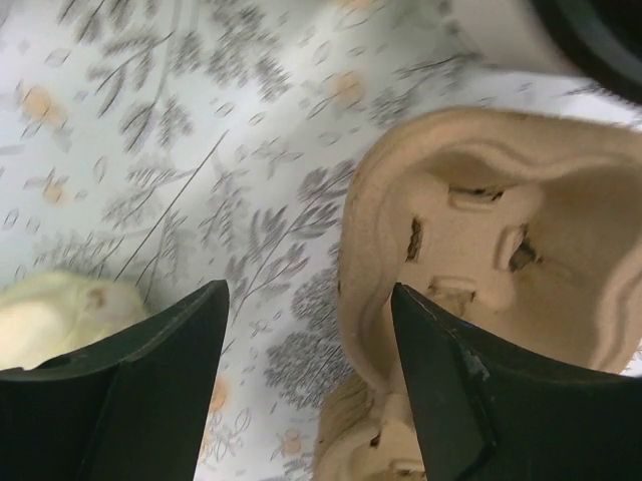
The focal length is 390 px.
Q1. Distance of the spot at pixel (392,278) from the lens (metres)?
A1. Around 0.136 metres.

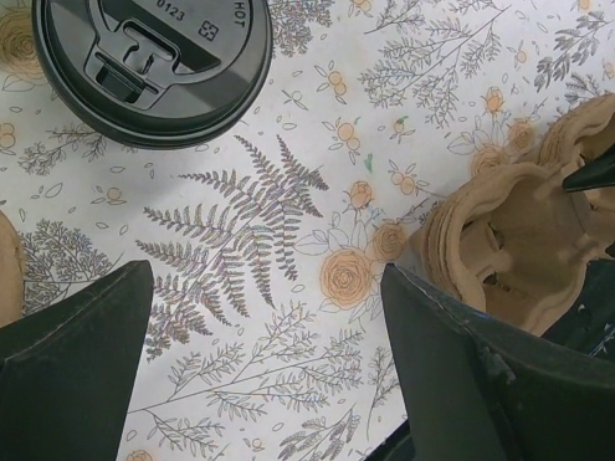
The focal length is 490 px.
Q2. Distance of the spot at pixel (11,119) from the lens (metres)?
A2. Around 0.250 metres.

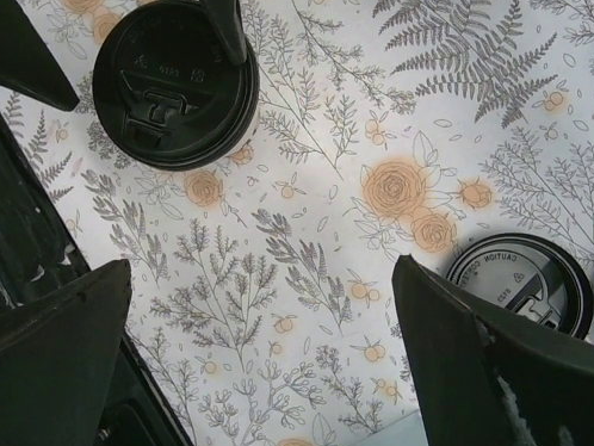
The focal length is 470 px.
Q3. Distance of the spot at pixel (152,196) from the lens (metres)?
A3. Around 0.359 metres.

